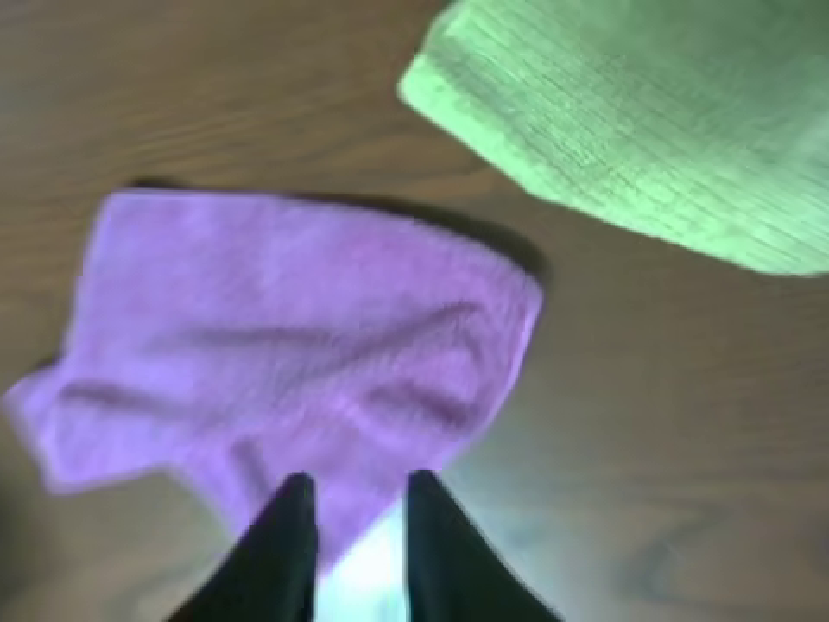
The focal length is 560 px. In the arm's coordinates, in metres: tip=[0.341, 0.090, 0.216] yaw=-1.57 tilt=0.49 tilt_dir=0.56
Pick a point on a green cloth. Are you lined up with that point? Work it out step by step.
Green cloth: at (698, 118)
Spot straight below the gripper: (465, 365)
Error right in the image ≈ 0.104 m
Error up in the image ≈ 0.118 m
Image right, in the arm's axes = (cos(yaw), sin(yaw)) = (cos(-1.57), sin(-1.57)) = (0.001, -1.000)
Image up, in the arm's axes = (-sin(yaw), cos(yaw)) = (1.000, 0.001)
Move = error right * image right + error up * image up = 0.104 * (0.001, -1.000) + 0.118 * (1.000, 0.001) = (0.118, -0.104) m
New position = tip + move = (0.341, 0.090) + (0.118, -0.104) = (0.459, -0.014) m
Distance to move = sqrt(0.118^2 + (-0.104)^2) = 0.157 m
Lined up (within 0.02 m)? 0.157 >= 0.02, so no
